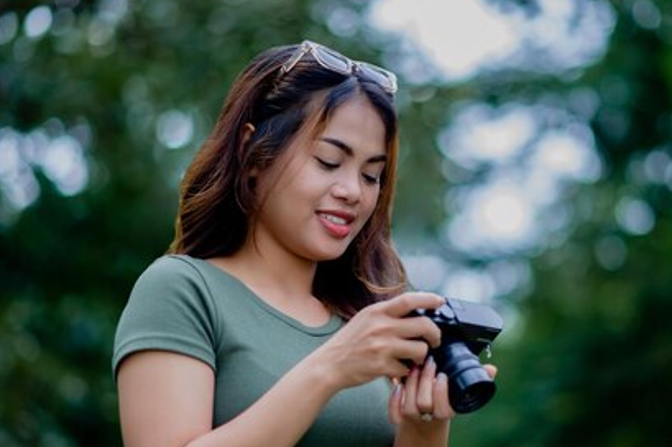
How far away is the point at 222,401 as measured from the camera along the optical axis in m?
2.41

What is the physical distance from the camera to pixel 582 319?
15576 mm

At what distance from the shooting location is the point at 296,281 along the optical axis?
2667 millimetres

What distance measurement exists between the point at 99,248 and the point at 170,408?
14.7 m

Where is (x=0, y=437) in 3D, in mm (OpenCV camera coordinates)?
(-1893, 1212, 8253)

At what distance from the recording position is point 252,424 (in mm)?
2226

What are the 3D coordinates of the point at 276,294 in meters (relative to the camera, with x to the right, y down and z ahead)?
(-0.11, 0.13, 2.62)

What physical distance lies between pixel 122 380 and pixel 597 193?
48.2 feet

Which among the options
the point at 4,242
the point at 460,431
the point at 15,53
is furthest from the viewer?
the point at 460,431

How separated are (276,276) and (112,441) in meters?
15.2

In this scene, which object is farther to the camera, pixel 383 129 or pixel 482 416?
pixel 482 416

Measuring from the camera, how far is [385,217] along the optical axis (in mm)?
2820

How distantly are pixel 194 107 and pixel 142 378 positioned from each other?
759 cm

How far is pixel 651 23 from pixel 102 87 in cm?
794

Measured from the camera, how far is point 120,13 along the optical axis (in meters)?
9.21

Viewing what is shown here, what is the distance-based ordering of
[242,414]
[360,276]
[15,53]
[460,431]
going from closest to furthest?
[242,414]
[360,276]
[15,53]
[460,431]

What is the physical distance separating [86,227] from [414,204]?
3.90m

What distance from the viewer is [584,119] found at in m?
16.0

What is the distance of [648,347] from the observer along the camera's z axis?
14.7 m

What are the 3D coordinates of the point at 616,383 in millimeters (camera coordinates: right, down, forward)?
(2849, 1624, 14613)

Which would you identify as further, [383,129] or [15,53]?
[15,53]

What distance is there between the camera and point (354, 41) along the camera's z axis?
979 cm

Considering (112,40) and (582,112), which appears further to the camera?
(582,112)
